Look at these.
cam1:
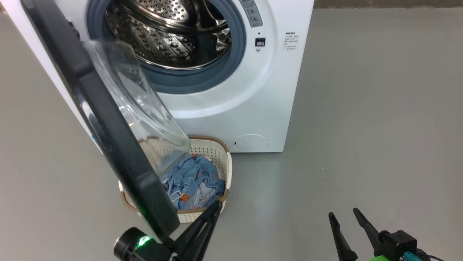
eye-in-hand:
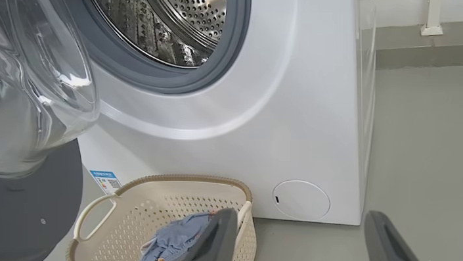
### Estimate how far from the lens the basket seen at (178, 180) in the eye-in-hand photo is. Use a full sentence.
Measured from the camera, the basket seen at (178, 180) in the eye-in-hand photo is 636 mm away.

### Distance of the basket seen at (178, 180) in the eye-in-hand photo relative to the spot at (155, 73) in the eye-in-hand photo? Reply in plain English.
Straight-line distance, the spot at (155, 73) in the eye-in-hand photo to the basket seen at (178, 180) in the eye-in-hand photo: 198 mm.

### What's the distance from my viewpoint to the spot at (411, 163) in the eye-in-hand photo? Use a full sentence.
The depth of the spot at (411, 163) in the eye-in-hand photo is 664 mm.

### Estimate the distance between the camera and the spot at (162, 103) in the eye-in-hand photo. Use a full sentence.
The camera depth at the spot at (162, 103) in the eye-in-hand photo is 576 mm.

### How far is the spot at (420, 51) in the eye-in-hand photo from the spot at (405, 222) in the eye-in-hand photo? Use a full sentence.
The spot at (420, 51) in the eye-in-hand photo and the spot at (405, 222) in the eye-in-hand photo sit about 683 mm from each other.

